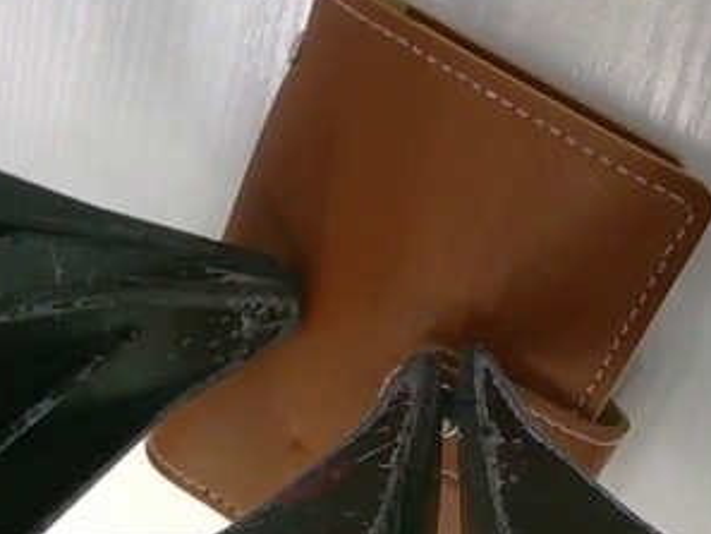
(1) how much further is the spot at column 317, row 389 than the spot at column 405, row 487 from the cam
[cm] Number only.
Solution: 9.0
(2) Quick check: how far is the spot at column 640, row 32 from the spot at column 326, row 34 in cm? Number only.
Solution: 5.5
(3) Which has more distance from the camera: the spot at column 163, row 446 or the spot at column 326, row 34?
Solution: spot at column 163, row 446
